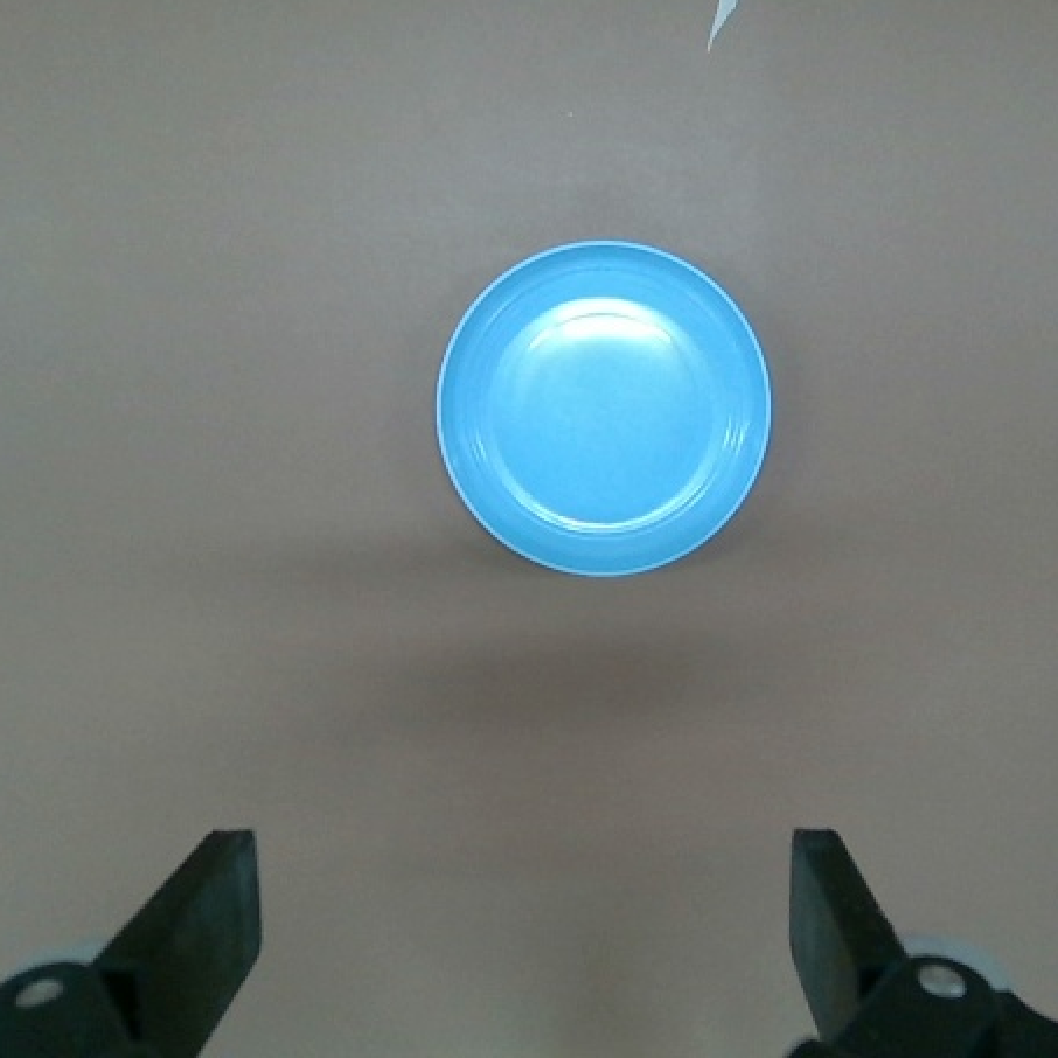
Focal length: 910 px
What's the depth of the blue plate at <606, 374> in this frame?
55.0 cm
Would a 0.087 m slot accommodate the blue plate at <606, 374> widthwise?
no
